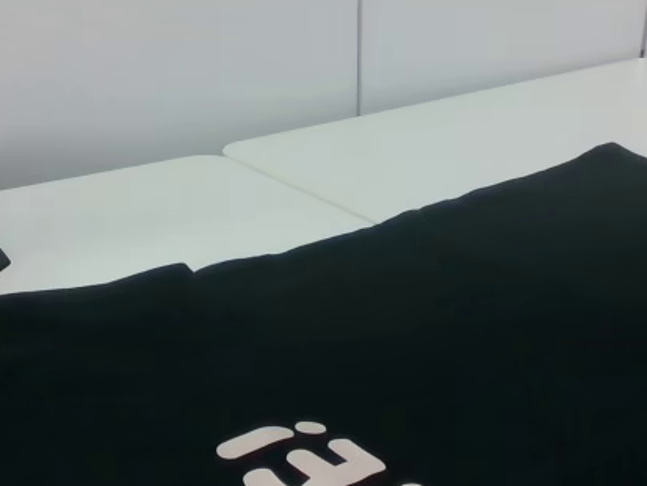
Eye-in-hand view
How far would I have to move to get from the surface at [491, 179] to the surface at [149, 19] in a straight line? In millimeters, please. 327 millimetres.
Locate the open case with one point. Not in the image.
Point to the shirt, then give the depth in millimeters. [381, 362], 481 millimetres
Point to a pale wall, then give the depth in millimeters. [226, 18], 874 millimetres
